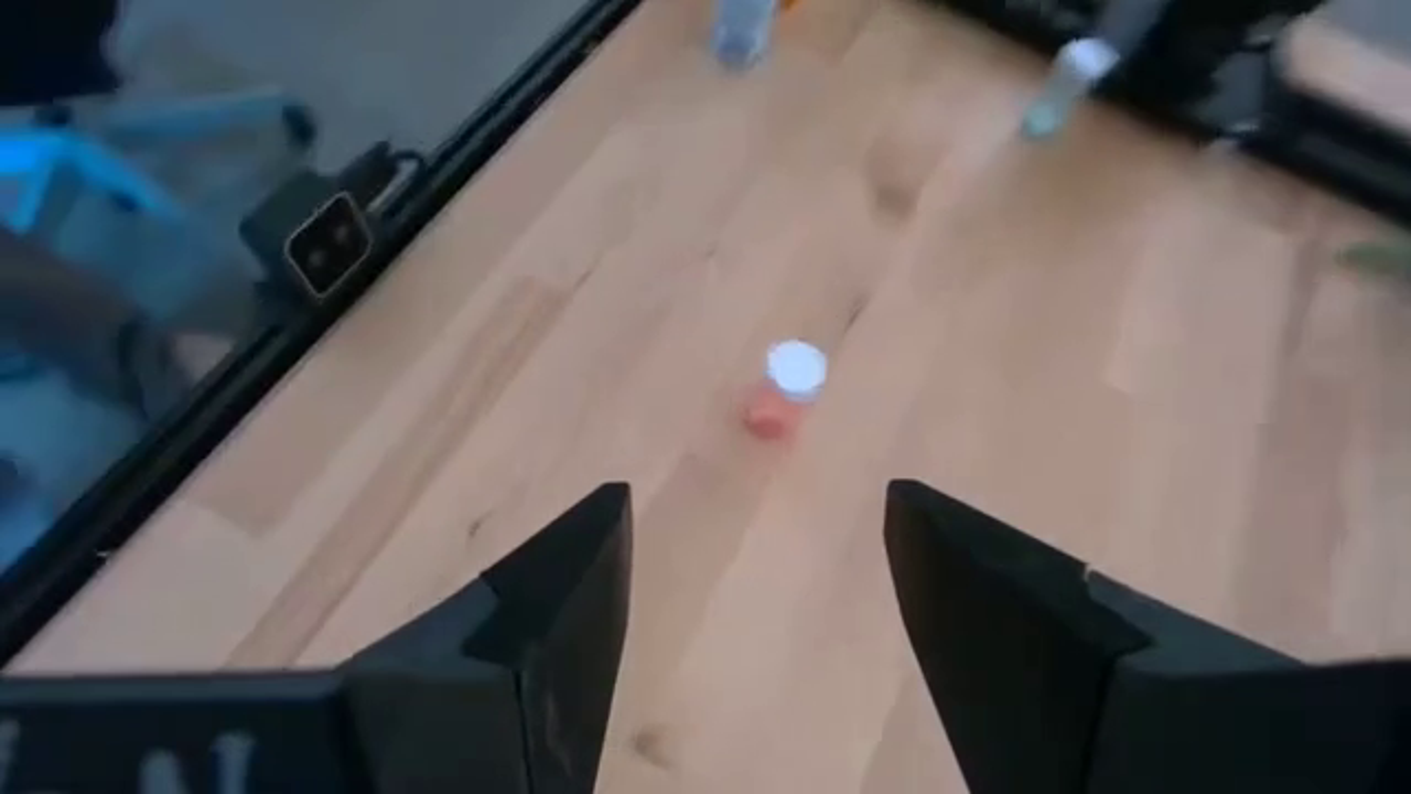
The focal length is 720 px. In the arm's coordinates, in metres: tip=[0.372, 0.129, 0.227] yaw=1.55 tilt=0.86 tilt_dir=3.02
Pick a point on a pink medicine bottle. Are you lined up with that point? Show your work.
Pink medicine bottle: at (796, 365)
Where the gripper would land if lowered vertically: (662, 683)
Gap right in the picture ~ 0.052 m
Gap up in the picture ~ 0.128 m
Picture right, in the arm's axes = (cos(yaw), sin(yaw)) = (cos(1.55), sin(1.55)) = (0.021, 1.000)
Picture up, in the arm's axes = (-sin(yaw), cos(yaw)) = (-1.000, 0.021)
Move = gap right * picture right + gap up * picture up = 0.052 * (0.021, 1.000) + 0.128 * (-1.000, 0.021) = (-0.127, 0.055) m
Goal = tip + move = (0.372, 0.129) + (-0.127, 0.055) = (0.245, 0.184) m
Length of the move = sqrt((-0.127)**2 + 0.055**2) = 0.138 m
Lined up (within 0.02 m)? 0.138 >= 0.02, so no
